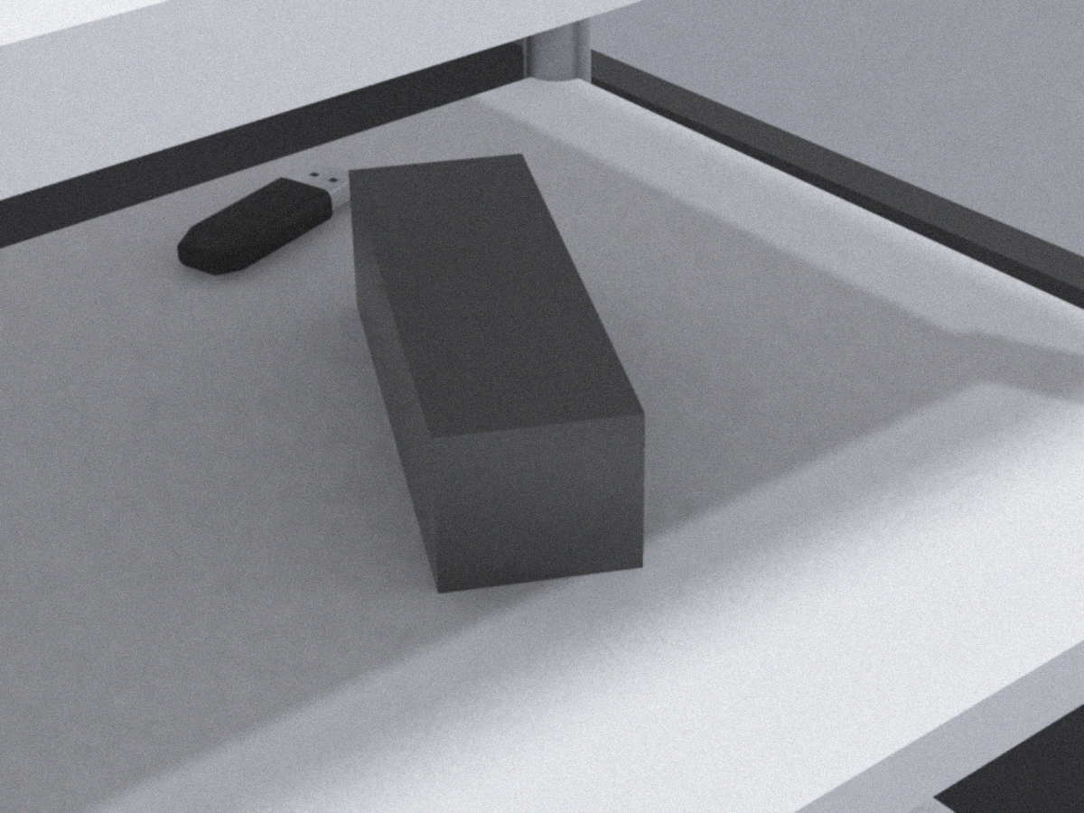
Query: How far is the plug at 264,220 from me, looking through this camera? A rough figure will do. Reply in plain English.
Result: The plug at 264,220 sits about 47 centimeters away.
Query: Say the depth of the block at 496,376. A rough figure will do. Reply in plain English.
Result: About 37 centimeters.
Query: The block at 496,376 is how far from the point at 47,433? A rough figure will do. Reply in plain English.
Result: Straight line: 9 centimeters.
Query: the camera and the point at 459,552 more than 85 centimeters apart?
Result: No.
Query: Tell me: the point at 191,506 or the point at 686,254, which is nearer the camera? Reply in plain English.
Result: Pretty sure it's the point at 191,506.
